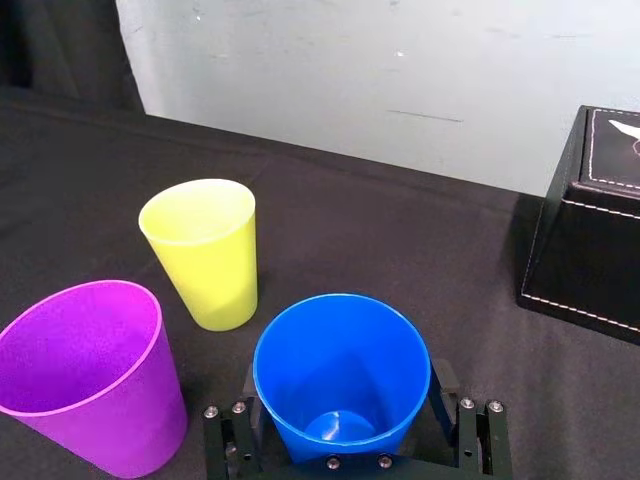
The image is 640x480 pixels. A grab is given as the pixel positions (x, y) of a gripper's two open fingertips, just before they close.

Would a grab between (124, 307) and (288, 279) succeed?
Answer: No

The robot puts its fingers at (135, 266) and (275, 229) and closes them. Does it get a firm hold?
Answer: Yes

